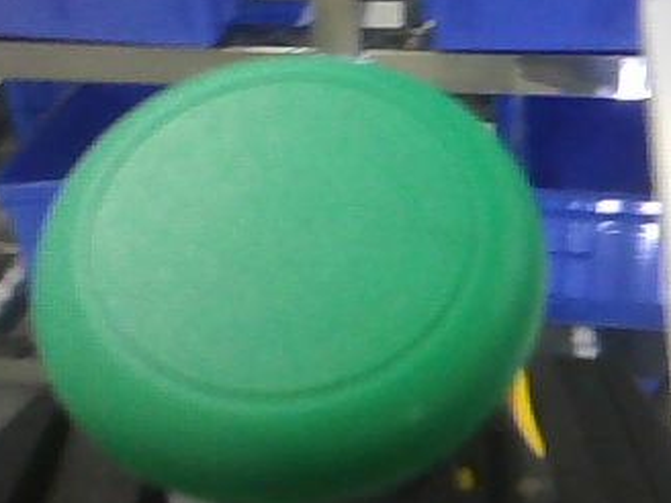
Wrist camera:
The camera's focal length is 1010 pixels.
- What is the distance between the green button at <293, 268> and point <140, 459>, measured point to point (m)?
- 0.019 m
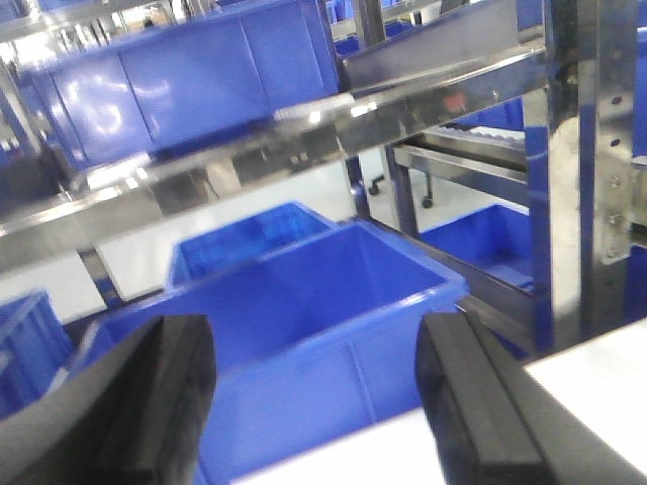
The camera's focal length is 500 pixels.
- What is the distance between the blue crate at <334, 332> and point <49, 319>, measured point to point (m)?
- 0.819 m
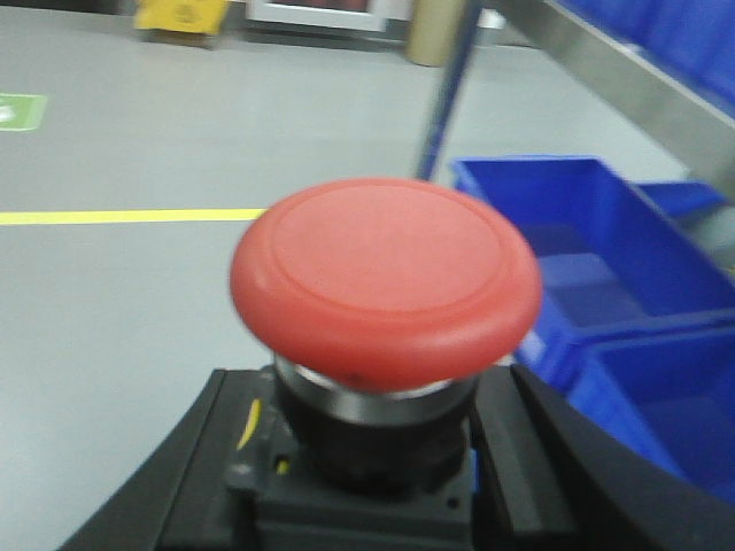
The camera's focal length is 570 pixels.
- What is the distance between the red button at <385, 277> and point <650, 373>, measured point to point (m)?
- 0.888 m
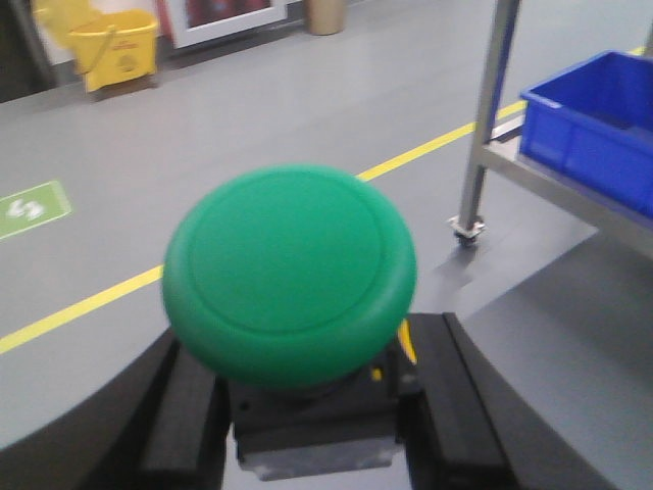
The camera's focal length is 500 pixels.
- What is the distance between the green button at <291, 267> and point <48, 322>, measured point to point (m)?
- 1.625 m
